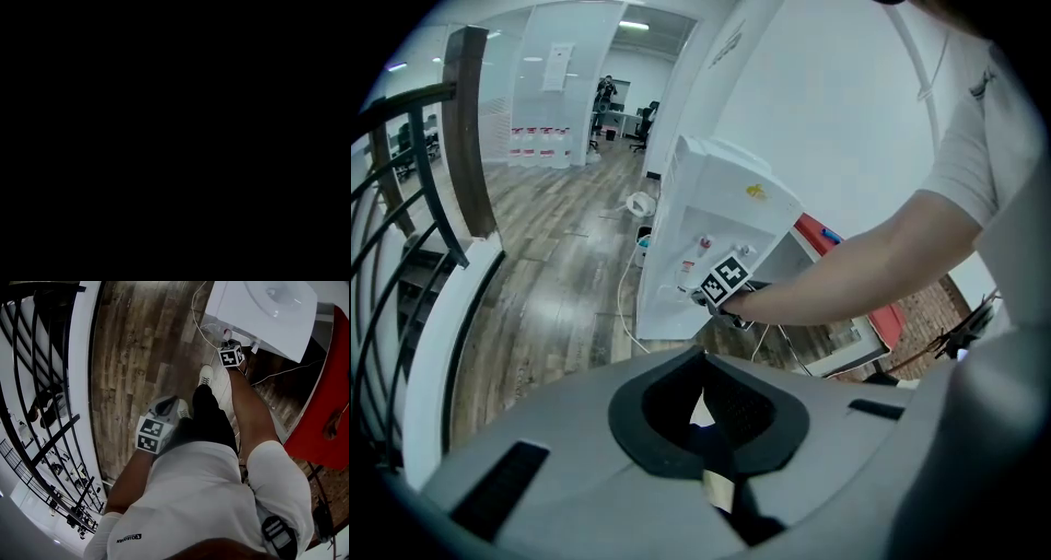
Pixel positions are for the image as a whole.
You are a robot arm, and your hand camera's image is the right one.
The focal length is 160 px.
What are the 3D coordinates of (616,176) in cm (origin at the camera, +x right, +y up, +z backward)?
(-115.0, 139.0, -186.7)

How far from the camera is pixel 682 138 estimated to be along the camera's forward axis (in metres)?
0.306

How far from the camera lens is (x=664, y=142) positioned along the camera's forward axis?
1807 mm

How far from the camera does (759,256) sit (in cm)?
45.5

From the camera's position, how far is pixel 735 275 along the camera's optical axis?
1.015 feet

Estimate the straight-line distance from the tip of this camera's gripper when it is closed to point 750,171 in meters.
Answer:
0.301

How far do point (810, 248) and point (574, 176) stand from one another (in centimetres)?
243.6

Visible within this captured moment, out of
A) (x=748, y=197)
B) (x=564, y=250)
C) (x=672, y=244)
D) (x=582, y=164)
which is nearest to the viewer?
(x=748, y=197)

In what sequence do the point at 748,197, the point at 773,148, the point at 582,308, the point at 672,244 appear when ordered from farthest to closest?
1. the point at 582,308
2. the point at 773,148
3. the point at 672,244
4. the point at 748,197

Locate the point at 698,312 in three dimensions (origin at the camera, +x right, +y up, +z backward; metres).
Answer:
(-0.015, -0.143, -0.674)

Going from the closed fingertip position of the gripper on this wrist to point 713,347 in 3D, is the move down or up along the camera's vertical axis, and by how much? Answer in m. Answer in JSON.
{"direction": "down", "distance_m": 0.357}

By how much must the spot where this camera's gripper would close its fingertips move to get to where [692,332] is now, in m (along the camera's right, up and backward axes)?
(-0.055, -0.229, -0.723)

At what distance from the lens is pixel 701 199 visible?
0.295 meters

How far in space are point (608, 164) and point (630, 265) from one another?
2114 millimetres

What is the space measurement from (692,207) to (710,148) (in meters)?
0.117

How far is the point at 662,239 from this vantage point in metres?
0.367

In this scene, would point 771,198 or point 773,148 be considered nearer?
point 771,198

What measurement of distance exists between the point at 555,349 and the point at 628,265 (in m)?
0.654

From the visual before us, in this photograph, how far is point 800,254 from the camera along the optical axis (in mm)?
1118

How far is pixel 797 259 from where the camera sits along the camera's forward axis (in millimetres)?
1165

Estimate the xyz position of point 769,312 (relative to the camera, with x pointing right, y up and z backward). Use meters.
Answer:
(0.116, -0.060, -0.271)

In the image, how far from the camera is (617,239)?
1157 millimetres

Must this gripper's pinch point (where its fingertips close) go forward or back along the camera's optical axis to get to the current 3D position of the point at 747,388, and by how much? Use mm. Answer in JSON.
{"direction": "back", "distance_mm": 40}

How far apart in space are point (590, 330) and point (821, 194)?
56.57 inches

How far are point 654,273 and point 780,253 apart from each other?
0.949 m

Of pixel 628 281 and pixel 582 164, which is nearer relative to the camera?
pixel 628 281
